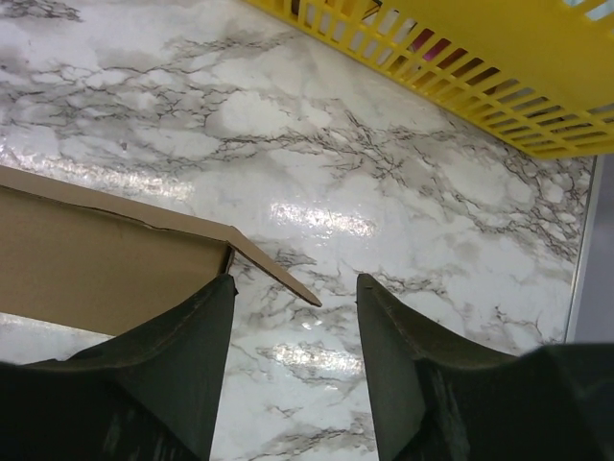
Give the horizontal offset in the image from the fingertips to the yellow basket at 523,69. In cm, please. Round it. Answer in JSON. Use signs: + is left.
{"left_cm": -16}

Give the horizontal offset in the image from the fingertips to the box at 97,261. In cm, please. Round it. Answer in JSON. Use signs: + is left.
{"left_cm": 9}

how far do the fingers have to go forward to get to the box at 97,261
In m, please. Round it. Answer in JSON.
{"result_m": 0.02}

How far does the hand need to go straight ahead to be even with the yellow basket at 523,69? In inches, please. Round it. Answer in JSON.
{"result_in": 7}

